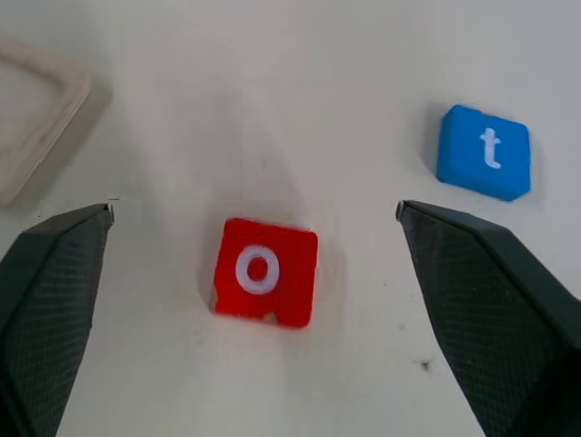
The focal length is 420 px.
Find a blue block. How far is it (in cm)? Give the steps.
Location: (483, 153)
Edge pixels: (440, 139), (529, 166)
Size in pixels = √((529 - 440)² + (166 - 139)²) = 93 px
Real size ≈ 3.4 cm
Distance = focal length × real size / size in pixels = 420 × 3.4 / 93 = 15.4 cm
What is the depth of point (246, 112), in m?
0.17
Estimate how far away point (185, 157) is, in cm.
16.0
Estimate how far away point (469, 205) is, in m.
0.16
